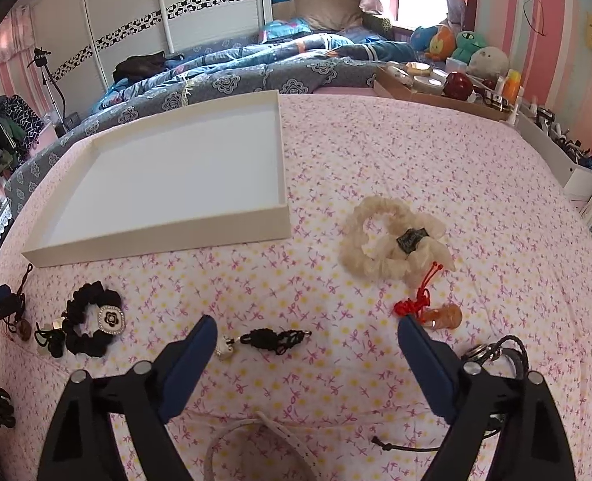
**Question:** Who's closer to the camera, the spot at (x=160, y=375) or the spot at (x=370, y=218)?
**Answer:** the spot at (x=160, y=375)

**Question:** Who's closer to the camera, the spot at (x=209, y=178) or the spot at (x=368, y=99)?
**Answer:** the spot at (x=209, y=178)

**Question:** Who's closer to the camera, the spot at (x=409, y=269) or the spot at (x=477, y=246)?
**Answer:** the spot at (x=409, y=269)

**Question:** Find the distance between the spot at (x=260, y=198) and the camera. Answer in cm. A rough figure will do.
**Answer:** approx. 22 cm

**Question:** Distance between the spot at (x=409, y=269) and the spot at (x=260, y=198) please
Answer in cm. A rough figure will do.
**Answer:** approx. 14 cm

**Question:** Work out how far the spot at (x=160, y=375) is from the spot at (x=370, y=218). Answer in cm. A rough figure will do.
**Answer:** approx. 18 cm

